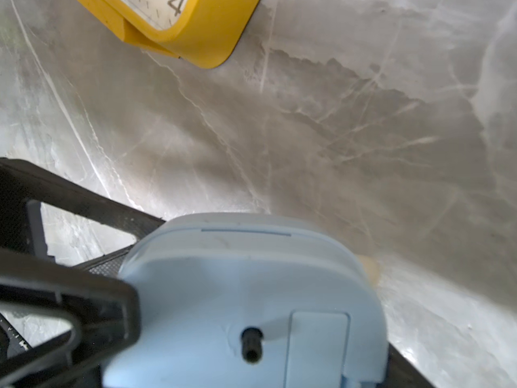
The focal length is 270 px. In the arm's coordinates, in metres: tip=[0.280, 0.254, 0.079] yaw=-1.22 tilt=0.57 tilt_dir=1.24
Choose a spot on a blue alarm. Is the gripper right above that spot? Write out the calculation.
Blue alarm: pixel (207, 284)
Where the gripper would land: (237, 354)
Error right in the picture ≈ -0.002 m
Error up in the picture ≈ 0.029 m
Picture right, in the arm's axes = (cos(yaw), sin(yaw)) = (cos(-1.22), sin(-1.22)) = (0.344, -0.939)
Picture up, in the arm's axes = (-sin(yaw), cos(yaw)) = (0.939, 0.344)
Move = error right * picture right + error up * picture up = -0.002 * (0.344, -0.939) + 0.029 * (0.939, 0.344) = (0.027, 0.012) m
New position = tip + move = (0.280, 0.254) + (0.027, 0.012) = (0.307, 0.266) m
Length of the move = sqrt(0.027^2 + 0.012^2) = 0.030 m
Lined up (within 0.02 m)? 0.030 >= 0.02, so no
